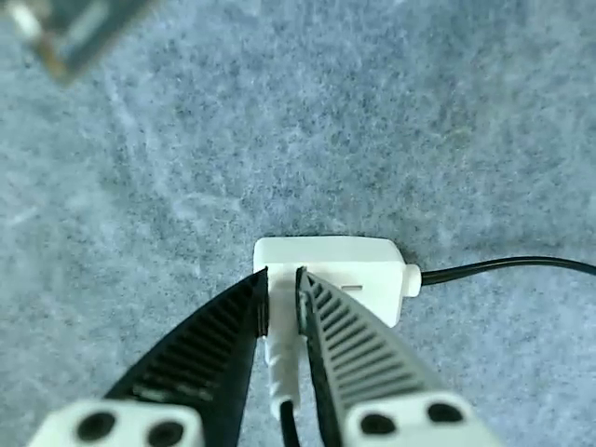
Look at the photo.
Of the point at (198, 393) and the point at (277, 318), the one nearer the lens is the point at (198, 393).
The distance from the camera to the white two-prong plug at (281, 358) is 13.1 cm.
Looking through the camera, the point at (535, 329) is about 19.0 cm away.
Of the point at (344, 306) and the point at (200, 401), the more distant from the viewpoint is the point at (344, 306).
